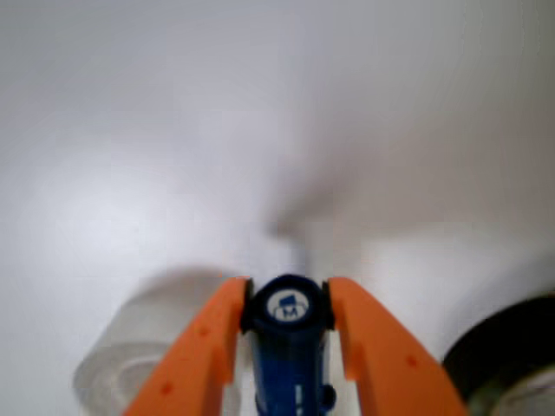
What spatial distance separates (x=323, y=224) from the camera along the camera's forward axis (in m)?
0.083

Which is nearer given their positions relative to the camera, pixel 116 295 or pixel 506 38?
pixel 506 38

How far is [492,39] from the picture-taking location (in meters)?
0.065

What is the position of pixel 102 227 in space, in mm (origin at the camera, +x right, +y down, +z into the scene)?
(-51, 4, 82)

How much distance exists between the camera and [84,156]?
0.074m

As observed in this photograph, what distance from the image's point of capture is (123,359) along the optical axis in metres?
0.083

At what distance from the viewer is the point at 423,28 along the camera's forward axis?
6.3 centimetres

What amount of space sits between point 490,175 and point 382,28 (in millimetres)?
47

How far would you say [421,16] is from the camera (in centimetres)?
6.3

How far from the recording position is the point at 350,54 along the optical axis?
0.215ft

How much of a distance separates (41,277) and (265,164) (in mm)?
77

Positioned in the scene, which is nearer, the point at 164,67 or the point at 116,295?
the point at 164,67

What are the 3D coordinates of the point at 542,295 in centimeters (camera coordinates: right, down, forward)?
(8.1, 2.6, 9.4)

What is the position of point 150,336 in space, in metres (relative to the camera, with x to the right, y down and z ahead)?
(-0.038, 0.034, 0.081)

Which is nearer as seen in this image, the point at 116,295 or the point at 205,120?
the point at 205,120

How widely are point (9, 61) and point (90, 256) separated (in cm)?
5.2

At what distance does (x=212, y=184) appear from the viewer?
0.078 metres

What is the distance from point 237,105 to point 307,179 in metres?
0.025

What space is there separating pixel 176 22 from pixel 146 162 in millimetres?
33

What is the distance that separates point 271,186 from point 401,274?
48 mm

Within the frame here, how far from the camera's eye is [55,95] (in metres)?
0.068
